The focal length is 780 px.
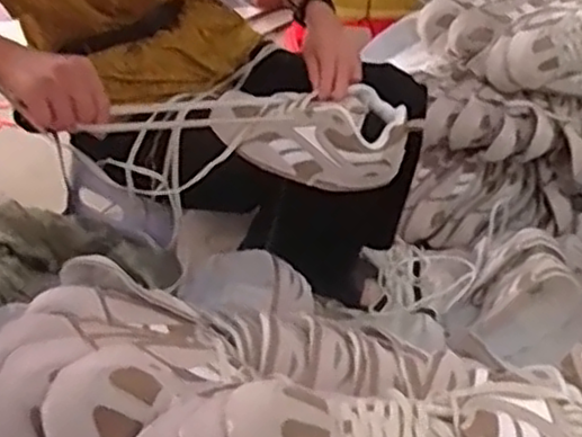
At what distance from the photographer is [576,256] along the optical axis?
135.7cm

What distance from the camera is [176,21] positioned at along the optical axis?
1.095 meters

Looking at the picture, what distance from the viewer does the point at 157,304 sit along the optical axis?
0.756 metres

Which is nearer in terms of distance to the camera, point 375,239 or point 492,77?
point 375,239

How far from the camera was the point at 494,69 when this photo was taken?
1.275 metres

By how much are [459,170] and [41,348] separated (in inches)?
35.98

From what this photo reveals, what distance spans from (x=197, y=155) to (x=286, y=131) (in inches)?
5.39

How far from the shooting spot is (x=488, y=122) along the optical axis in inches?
50.65

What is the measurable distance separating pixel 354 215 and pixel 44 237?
1.484 ft

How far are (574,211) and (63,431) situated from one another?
106.9 cm

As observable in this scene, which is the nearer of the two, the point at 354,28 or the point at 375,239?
the point at 375,239

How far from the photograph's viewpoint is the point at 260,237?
1.047 m

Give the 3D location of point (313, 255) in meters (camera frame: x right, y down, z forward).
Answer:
(0.030, 0.049, 1.039)

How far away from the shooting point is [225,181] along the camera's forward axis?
101.7 centimetres

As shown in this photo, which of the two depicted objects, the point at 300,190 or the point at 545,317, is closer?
the point at 300,190

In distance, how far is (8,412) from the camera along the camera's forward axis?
1.939 feet

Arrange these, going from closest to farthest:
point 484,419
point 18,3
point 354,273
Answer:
1. point 484,419
2. point 18,3
3. point 354,273

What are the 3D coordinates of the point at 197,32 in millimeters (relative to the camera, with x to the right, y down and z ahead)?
(-132, -263, 1107)

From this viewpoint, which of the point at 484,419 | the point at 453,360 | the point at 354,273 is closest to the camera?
the point at 484,419

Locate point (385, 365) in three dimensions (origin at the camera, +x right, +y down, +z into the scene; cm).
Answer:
(9.0, 14.0, 74.1)

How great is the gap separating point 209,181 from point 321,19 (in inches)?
9.91

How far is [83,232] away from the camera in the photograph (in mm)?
1114

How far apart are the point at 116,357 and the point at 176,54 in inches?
21.94
